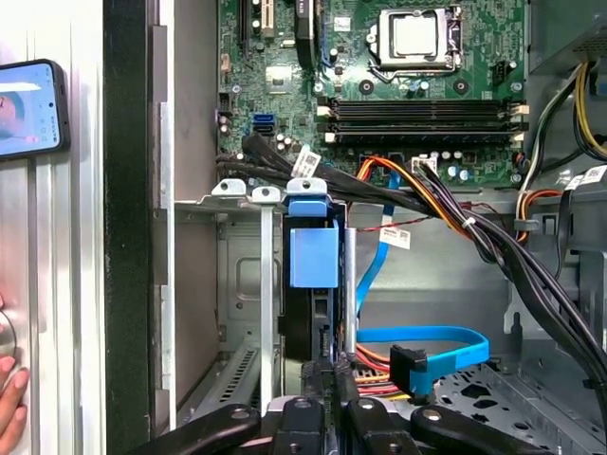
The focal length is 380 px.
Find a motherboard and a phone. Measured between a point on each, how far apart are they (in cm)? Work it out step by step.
Motherboard: at (348, 80), depth ≈ 29.9 cm
Phone: at (34, 123), depth ≈ 31.6 cm
Offset in the image plane ≈ 26.6 cm
Depth offset = 31.6 − 29.9 = 1.7 cm
Total distance = √(offset in the image plane² + depth offset²) = √(26.6² + 1.7²) = 26.7 cm
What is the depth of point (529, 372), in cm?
29.2
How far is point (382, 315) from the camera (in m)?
0.319
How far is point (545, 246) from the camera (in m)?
0.251
